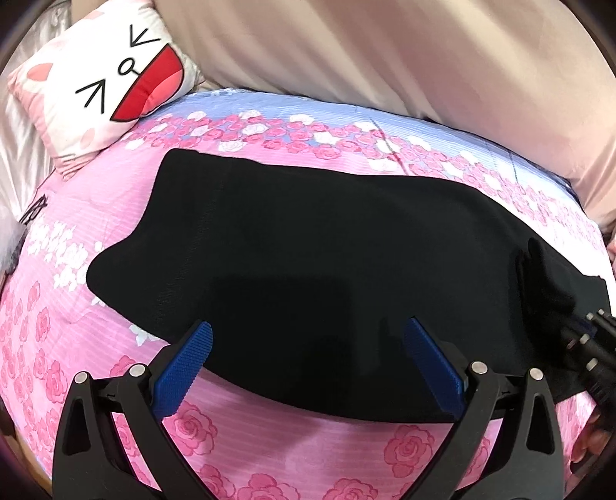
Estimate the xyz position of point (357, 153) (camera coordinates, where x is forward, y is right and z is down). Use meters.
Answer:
(0.288, 0.066, -0.127)

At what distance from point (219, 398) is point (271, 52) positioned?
48.3 cm

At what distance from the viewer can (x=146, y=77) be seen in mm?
281

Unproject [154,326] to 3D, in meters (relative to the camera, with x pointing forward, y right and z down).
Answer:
(0.136, -0.106, 0.053)

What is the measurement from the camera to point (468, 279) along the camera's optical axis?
6.52 inches

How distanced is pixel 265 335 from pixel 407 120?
0.433 meters

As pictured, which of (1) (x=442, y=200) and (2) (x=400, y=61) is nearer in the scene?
(1) (x=442, y=200)

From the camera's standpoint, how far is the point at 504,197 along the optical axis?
27.6cm

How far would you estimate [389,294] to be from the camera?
0.516 ft

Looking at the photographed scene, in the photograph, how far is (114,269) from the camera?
0.150 m

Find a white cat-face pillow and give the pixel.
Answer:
(103, 85)

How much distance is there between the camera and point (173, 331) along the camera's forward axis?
0.443ft

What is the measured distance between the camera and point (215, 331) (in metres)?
0.137

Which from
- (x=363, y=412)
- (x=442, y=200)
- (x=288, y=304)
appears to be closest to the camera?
(x=363, y=412)

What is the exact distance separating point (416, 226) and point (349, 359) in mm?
123

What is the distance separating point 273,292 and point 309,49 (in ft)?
1.279

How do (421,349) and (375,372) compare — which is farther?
(375,372)

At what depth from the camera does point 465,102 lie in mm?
280

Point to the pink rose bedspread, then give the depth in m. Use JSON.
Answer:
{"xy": [238, 434], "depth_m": 0.107}
